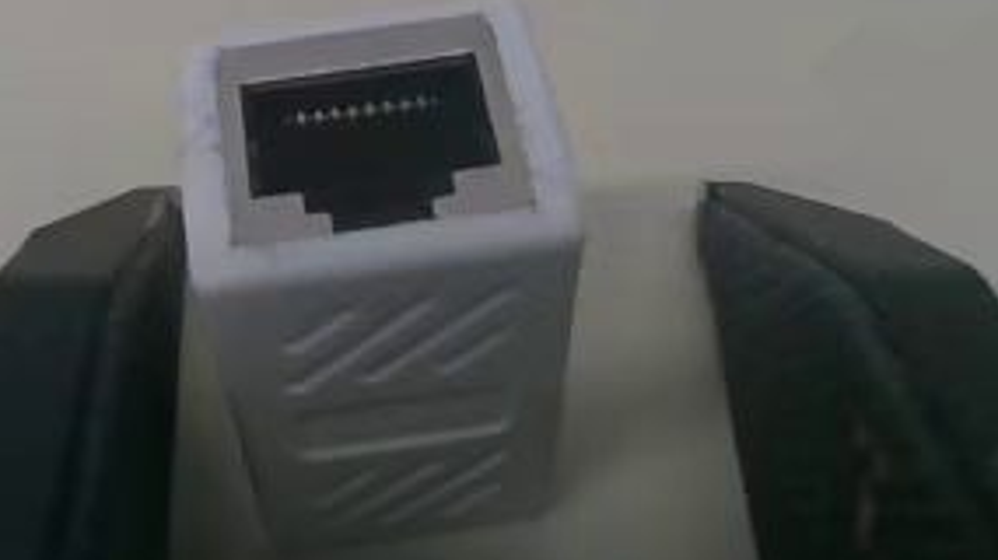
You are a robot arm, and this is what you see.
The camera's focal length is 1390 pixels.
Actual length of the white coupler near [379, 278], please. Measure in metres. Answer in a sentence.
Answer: I'd guess 0.034 metres.
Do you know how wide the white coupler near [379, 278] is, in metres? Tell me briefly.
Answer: Around 0.022 metres, I'd say.
